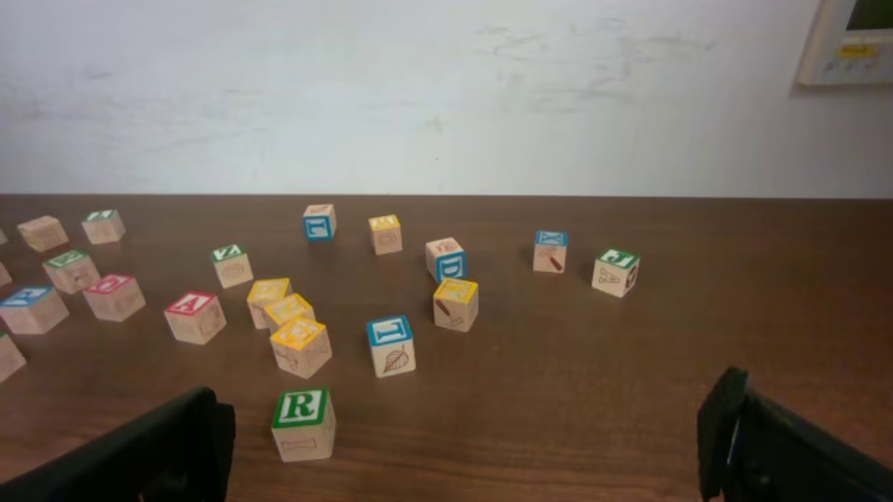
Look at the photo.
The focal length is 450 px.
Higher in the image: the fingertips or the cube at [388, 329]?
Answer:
The cube at [388, 329]
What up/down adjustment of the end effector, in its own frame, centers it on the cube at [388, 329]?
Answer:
Down: 0.123 metres
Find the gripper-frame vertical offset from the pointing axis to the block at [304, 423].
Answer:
Down: 0.134 metres
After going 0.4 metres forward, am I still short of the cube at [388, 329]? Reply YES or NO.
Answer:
NO
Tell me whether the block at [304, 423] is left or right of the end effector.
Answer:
Left
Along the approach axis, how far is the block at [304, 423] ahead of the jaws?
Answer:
Approximately 0.128 metres
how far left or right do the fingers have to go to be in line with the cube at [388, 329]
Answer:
Left: 0.042 metres
